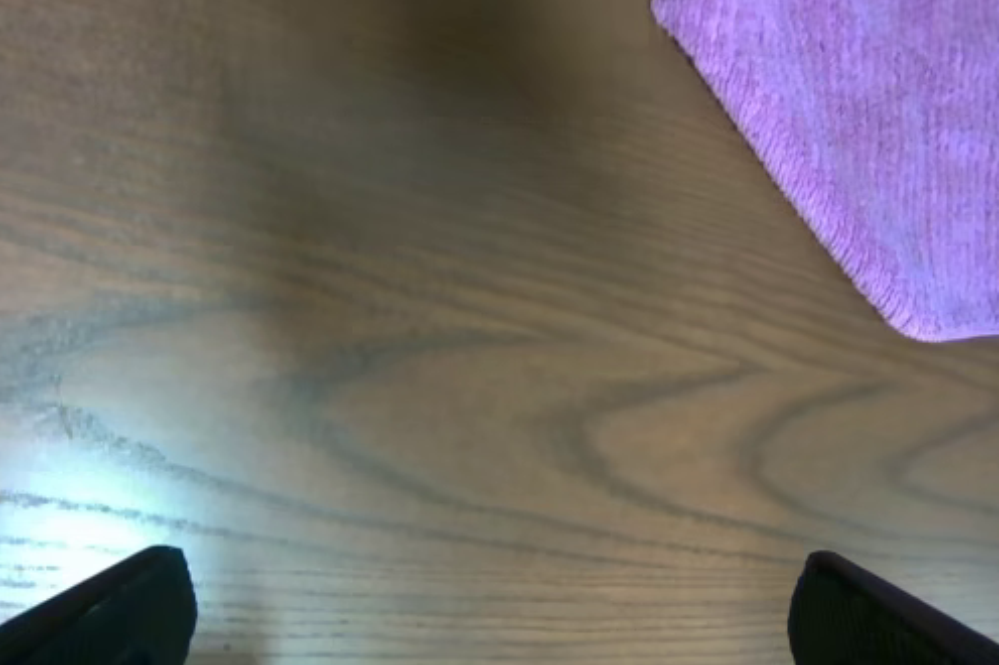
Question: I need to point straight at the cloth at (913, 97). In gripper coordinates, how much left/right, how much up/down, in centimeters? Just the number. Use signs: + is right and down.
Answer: (21.3, -4.4)

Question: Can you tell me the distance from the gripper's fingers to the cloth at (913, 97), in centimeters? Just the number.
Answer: 35.1

